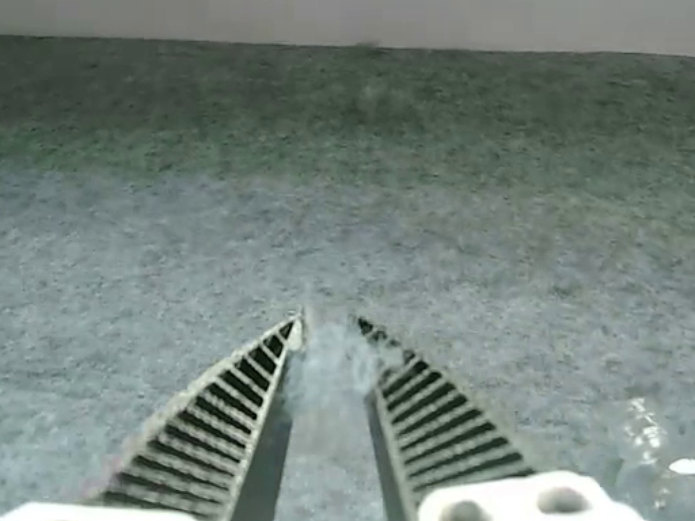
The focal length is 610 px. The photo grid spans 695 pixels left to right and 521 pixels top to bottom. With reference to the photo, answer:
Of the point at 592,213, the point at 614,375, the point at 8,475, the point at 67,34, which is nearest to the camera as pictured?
the point at 8,475

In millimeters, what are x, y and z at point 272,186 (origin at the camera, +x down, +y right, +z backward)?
(-39, -40, -324)

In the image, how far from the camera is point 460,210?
30.9cm

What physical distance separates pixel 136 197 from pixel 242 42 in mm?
181

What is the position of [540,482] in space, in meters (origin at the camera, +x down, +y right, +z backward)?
(0.029, 0.025, -0.082)

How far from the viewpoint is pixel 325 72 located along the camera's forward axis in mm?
411

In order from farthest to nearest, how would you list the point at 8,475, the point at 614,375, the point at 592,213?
the point at 592,213, the point at 614,375, the point at 8,475

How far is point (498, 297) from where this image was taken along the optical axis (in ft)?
0.878

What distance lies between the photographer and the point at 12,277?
0.278m

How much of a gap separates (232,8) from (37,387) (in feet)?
0.990

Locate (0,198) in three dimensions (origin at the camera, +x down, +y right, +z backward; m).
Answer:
(-0.032, -0.181, -0.318)

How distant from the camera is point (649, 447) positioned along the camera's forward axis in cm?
21.9

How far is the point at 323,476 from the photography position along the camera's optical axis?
0.211 meters

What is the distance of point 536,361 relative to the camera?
244 mm

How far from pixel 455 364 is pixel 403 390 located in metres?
0.136

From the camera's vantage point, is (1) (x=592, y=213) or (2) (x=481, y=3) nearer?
(1) (x=592, y=213)

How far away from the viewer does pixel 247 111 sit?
0.377 meters

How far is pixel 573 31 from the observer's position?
16.50 inches

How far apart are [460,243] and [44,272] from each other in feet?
0.635

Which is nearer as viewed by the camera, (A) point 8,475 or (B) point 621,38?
(A) point 8,475

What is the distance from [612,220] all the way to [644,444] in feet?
0.399

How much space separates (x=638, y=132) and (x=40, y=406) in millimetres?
337

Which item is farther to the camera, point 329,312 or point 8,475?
point 329,312
